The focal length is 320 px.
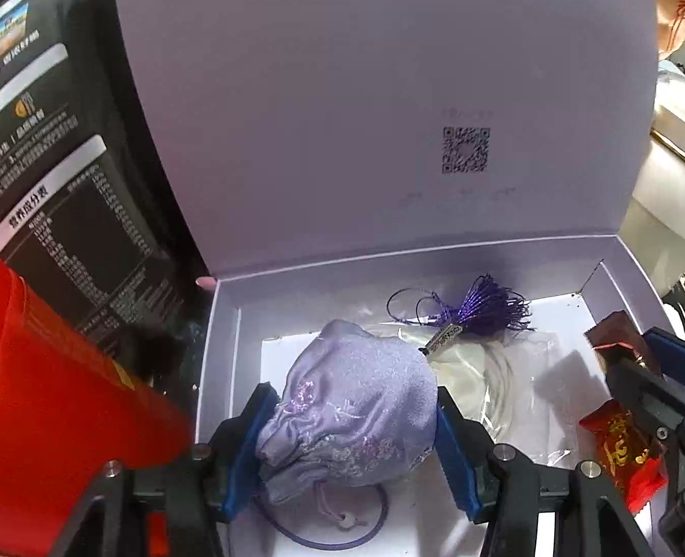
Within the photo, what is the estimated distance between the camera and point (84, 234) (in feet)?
0.326

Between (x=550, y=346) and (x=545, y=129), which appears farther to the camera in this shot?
(x=550, y=346)

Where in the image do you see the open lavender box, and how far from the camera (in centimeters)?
(228, 332), 13.0 centimeters

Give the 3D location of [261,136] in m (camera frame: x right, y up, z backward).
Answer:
(-0.027, 0.048, -0.096)

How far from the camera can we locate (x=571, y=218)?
4.78 inches

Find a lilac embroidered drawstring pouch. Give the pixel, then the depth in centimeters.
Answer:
(355,414), 7.9 centimeters

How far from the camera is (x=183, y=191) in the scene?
0.347 ft

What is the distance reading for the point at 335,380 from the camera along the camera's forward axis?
85mm

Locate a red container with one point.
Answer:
(44, 398)

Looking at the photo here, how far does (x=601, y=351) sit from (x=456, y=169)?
0.091 m

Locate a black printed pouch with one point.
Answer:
[44, 179]

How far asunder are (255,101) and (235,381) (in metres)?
0.110

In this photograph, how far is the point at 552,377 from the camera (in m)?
0.136

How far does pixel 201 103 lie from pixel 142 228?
7.0cm

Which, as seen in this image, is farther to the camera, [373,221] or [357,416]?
[373,221]

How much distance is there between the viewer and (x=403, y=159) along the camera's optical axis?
0.105 meters

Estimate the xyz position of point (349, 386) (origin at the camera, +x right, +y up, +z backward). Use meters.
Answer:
(0.002, -0.030, -0.084)

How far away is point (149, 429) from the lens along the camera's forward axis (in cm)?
9.6

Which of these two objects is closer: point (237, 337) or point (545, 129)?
point (545, 129)

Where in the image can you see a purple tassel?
(488, 311)

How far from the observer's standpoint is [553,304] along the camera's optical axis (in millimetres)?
161

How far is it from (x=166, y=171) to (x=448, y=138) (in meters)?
0.102

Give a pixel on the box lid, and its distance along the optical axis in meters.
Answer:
[376,107], 0.092 meters
